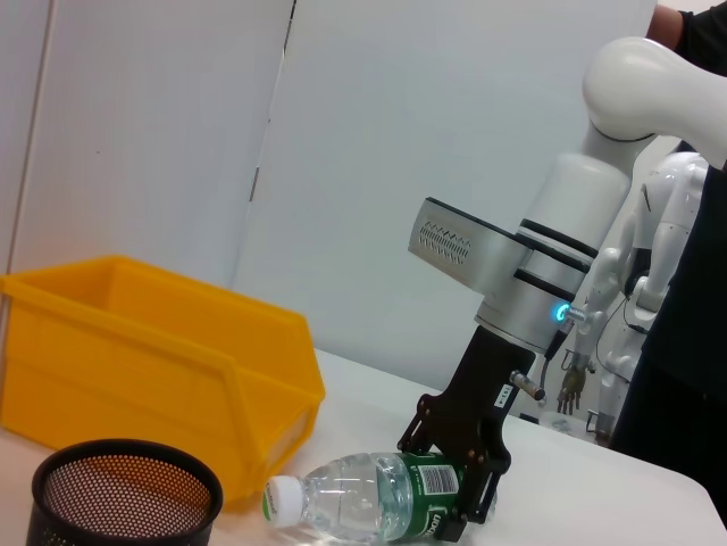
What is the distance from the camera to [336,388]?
2.468ft

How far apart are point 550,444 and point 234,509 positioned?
1.289ft

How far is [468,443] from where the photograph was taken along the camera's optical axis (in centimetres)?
49.0

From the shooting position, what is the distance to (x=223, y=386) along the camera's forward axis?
1.481ft

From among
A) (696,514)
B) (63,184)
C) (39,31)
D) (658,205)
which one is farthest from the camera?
(658,205)

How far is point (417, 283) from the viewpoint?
0.847 meters

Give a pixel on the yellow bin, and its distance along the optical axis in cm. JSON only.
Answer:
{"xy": [149, 354], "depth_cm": 46.2}

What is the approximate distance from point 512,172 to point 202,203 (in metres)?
0.355

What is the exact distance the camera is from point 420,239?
1.691ft

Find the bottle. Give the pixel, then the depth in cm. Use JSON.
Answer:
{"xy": [364, 498], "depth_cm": 45.1}

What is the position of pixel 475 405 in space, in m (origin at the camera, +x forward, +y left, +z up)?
(0.491, -0.085, -0.092)

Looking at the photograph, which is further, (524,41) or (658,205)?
(658,205)

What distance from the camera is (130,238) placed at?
2.068 ft

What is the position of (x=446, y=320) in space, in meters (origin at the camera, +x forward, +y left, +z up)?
(0.849, -0.112, -0.055)

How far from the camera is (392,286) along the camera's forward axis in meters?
0.852

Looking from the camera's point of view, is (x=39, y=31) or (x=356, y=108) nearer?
(x=39, y=31)

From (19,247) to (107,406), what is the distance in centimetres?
13.0

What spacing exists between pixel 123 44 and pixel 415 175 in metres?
0.387

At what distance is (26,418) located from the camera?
1.667 ft
